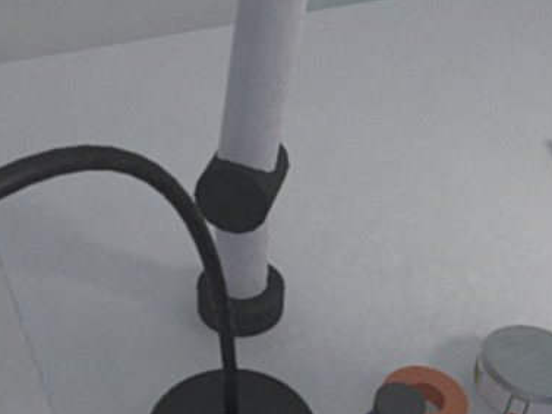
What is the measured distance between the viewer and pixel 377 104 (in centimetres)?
101.1

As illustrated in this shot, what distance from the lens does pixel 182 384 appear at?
0.569 metres

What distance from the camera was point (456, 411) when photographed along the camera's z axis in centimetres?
56.0

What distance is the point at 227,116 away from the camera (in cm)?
53.6

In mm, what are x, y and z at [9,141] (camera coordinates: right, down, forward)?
(-329, -81, 894)

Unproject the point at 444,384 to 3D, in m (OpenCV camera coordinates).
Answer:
(0.134, 0.141, 0.582)

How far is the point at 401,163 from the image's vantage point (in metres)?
0.890

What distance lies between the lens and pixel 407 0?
134.0cm

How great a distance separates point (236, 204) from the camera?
0.560 metres

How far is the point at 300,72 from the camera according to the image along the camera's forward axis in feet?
3.557

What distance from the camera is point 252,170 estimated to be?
0.550 m
